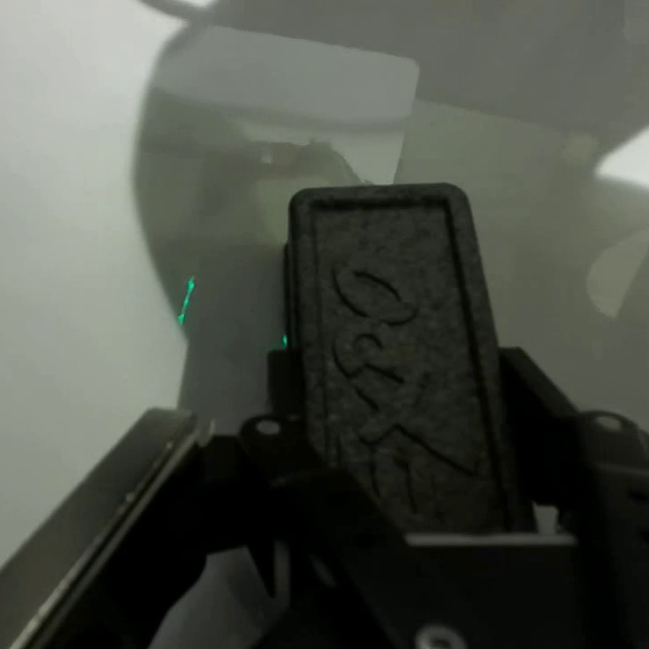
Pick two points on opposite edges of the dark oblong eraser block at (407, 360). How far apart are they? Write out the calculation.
Actual size ≈ 4.7 cm
Edge pixels: (303, 382), (496, 343)
Apparent size = √((496 − 303)² + (382 − 343)²) = 197 px
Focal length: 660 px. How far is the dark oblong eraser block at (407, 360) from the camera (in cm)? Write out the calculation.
Distance = focal length × actual size / apparent size = 660 × 4.7 / 197 = 15.7 cm
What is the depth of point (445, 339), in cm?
15.7
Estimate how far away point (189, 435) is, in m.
0.119
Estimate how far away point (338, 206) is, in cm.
17.8
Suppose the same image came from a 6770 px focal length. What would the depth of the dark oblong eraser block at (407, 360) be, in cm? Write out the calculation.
Distance = focal length × actual size / apparent size = 6770 × 4.7 / 197 = 161.5 cm
